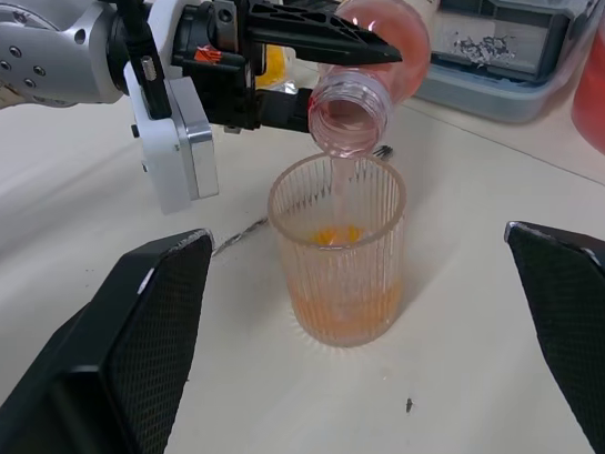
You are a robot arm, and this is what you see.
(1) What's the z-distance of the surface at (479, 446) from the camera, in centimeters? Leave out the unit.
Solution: 21.2
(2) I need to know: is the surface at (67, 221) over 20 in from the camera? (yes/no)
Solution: No
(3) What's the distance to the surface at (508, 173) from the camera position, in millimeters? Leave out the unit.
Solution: 336
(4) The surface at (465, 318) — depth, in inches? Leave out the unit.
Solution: 10.2
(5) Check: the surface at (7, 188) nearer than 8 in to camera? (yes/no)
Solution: No
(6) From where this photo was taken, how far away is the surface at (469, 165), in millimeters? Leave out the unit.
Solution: 347
